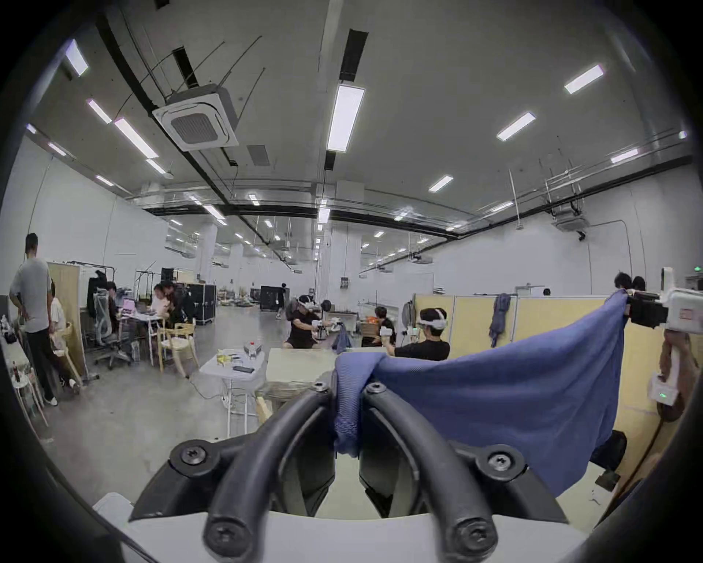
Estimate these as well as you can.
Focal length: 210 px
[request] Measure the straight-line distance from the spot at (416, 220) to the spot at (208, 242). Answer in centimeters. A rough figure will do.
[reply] 796 cm
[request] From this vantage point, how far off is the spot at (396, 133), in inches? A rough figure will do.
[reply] 168 in
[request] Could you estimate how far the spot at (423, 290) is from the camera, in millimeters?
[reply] 3466 mm
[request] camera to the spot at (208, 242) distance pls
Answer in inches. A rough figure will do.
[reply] 255 in
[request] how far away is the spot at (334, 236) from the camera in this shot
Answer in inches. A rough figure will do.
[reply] 263 in
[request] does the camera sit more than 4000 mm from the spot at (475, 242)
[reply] yes
